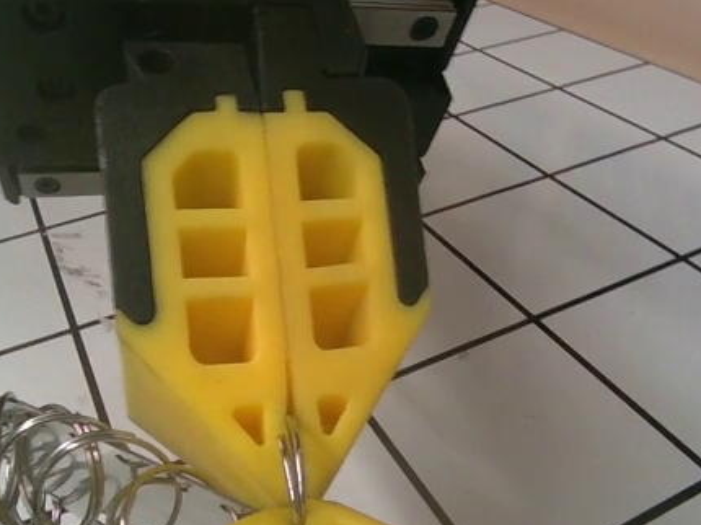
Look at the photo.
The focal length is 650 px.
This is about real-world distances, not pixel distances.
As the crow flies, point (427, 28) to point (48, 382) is 0.229 meters.
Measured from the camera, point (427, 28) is 0.140 meters away.
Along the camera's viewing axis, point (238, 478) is 0.096 meters out.
